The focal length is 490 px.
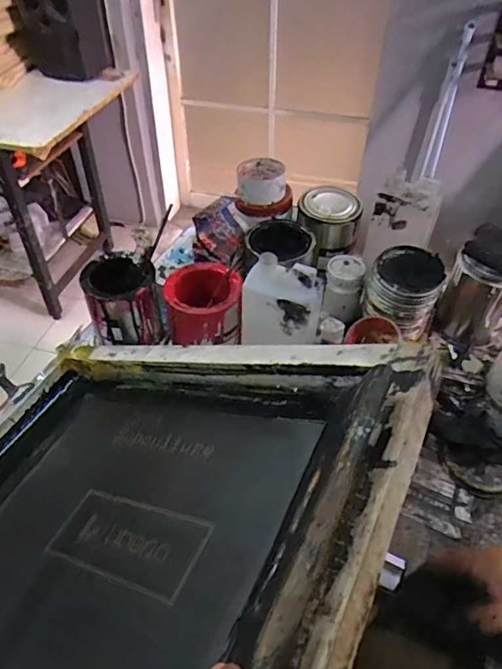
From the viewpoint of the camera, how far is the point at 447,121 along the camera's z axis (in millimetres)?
1951

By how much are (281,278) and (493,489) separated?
1.320 ft

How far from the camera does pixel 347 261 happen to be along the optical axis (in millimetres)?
812

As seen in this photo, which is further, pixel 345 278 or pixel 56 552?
pixel 345 278

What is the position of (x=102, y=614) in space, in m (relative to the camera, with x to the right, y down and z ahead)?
(-0.121, 0.228, 0.402)

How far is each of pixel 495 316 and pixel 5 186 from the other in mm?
1557

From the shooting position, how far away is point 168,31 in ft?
6.675

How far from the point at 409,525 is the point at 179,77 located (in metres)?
2.154

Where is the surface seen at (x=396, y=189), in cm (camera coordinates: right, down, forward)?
(22.7, -22.7, 77.2)

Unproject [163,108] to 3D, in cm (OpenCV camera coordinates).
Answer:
(-39.6, -102.3, 223.9)

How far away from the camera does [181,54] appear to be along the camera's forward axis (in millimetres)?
2114

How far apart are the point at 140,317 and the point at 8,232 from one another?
1501 mm

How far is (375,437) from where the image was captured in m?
0.377

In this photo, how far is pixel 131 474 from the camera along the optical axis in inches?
20.96

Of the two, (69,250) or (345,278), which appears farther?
(69,250)

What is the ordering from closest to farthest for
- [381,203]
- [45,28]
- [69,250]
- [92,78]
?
[381,203], [45,28], [92,78], [69,250]

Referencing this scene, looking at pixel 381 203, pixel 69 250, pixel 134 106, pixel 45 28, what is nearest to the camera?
pixel 381 203

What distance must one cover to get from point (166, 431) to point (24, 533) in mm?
179

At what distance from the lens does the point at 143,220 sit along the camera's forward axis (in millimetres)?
2525

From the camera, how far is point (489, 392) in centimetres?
75.4

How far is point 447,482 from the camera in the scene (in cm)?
67.3

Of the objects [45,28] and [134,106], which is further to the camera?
[134,106]

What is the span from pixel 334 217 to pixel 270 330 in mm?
269
